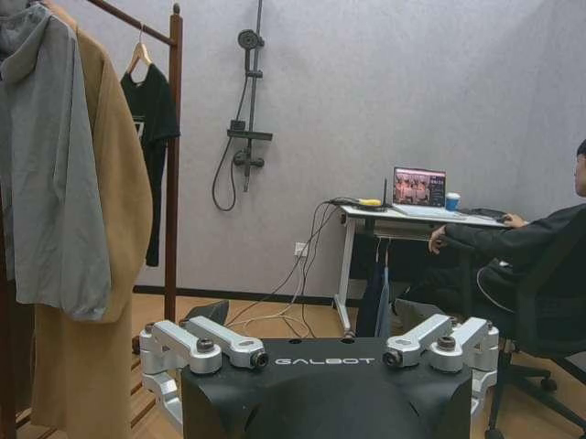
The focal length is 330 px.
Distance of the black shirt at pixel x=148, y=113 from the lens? I'd estimate 103.7 cm.
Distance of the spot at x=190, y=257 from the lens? I'd estimate 205.9 cm.
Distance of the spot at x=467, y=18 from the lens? I'd estimate 191.0 cm.
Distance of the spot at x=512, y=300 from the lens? I'd estimate 126.7 cm.
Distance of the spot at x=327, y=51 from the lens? I'd estimate 188.7 cm.
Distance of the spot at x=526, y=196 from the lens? I'd estimate 200.2 cm.
